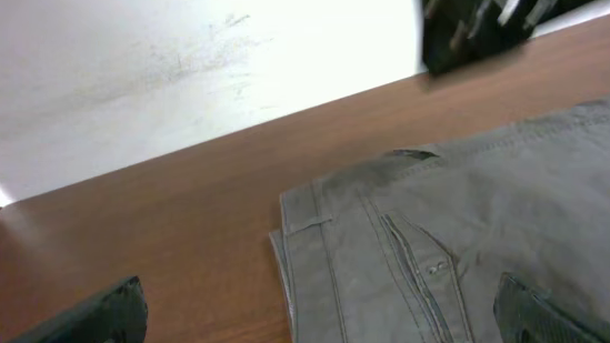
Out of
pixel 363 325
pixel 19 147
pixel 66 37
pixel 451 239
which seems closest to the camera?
pixel 363 325

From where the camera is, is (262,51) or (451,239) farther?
(262,51)

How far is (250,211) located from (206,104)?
0.863ft

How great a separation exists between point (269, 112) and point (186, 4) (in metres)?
0.207

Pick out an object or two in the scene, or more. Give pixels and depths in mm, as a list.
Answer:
- white wall (133, 56): 567 mm

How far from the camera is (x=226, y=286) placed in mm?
346

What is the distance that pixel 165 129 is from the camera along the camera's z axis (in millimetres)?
634

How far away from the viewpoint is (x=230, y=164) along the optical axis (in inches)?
21.54

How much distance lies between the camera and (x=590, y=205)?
0.949 ft

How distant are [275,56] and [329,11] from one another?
11.0 centimetres

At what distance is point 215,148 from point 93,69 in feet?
0.720

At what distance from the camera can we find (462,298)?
0.261 metres

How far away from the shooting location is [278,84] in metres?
0.607

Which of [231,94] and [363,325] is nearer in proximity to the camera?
[363,325]

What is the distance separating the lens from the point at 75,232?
522 mm

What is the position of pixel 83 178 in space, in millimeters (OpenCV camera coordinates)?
(-402, 12, 675)

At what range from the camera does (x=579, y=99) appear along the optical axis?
0.413 metres

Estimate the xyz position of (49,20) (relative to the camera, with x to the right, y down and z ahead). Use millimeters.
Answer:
(-371, -220, 537)
